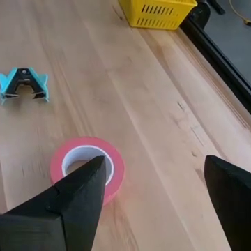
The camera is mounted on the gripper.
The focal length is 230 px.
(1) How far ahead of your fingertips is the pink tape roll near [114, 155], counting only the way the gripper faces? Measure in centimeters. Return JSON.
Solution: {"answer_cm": 8.9}
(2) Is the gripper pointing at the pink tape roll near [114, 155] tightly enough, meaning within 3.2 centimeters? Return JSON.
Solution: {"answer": false}
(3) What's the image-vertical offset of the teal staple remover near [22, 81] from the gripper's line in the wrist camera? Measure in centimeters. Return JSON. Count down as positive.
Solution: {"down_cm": -1.6}
